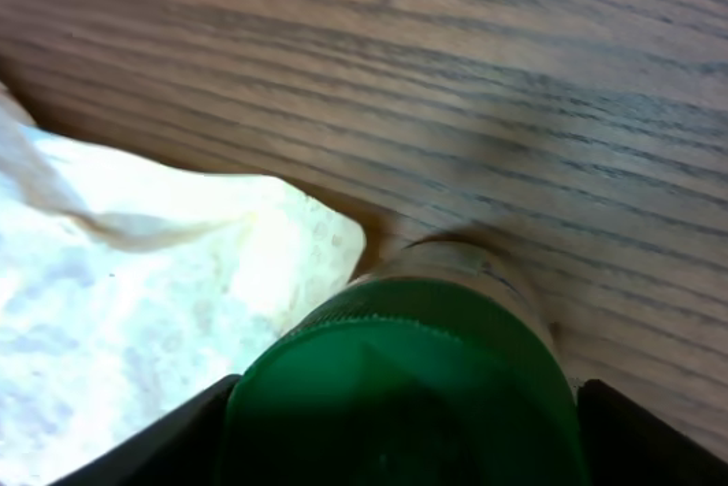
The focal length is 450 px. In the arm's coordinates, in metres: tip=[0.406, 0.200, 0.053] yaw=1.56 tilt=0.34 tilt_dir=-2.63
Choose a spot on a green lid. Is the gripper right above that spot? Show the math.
Green lid: pixel (411, 396)
Where the gripper would land: (417, 400)
Error right in the picture ~ 0.003 m
Error up in the picture ~ 0.013 m
Picture right, in the arm's axes = (cos(yaw), sin(yaw)) = (cos(1.56), sin(1.56)) = (0.011, 1.000)
Picture up, in the arm's axes = (-sin(yaw), cos(yaw)) = (-1.000, 0.011)
Move = error right * picture right + error up * picture up = 0.003 * (0.011, 1.000) + 0.013 * (-1.000, 0.011) = (-0.013, 0.003) m
Target = tip + move = (0.406, 0.200) + (-0.013, 0.003) = (0.393, 0.203) m
Length of the move = sqrt((-0.013)**2 + 0.003**2) = 0.013 m
Lined up (within 0.02 m)? 0.013 < 0.02, so yes
